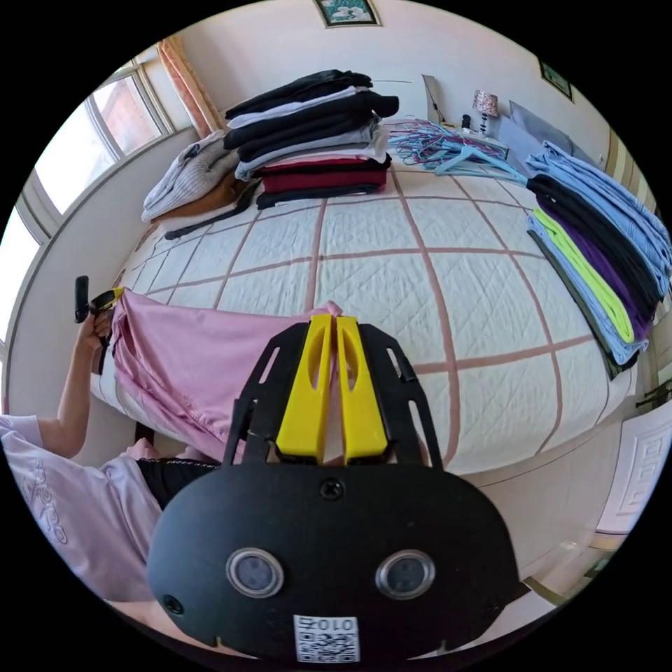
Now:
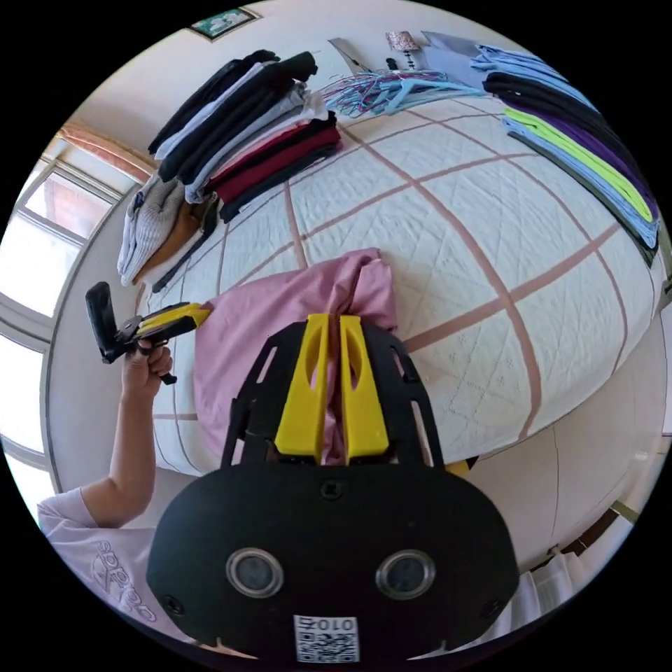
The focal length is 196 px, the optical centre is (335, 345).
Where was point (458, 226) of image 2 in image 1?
[440, 299]
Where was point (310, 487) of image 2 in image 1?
on the gripper
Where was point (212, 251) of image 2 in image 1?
[237, 229]
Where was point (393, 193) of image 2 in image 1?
[404, 253]
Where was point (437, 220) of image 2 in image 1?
[426, 289]
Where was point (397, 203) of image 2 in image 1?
[403, 263]
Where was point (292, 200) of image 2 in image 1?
[324, 220]
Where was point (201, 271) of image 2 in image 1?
[220, 242]
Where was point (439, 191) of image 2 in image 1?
[440, 265]
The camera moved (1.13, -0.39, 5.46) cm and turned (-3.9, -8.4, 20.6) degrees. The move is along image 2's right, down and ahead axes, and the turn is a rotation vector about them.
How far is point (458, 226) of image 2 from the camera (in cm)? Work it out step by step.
Match in image 1: (440, 299)
Lens distortion: too large to triangulate
Depth ≈ 16.9 cm
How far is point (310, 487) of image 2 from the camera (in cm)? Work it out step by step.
Match in image 1: it moves with the camera, so can't triangulate
Depth ≈ 4.5 cm
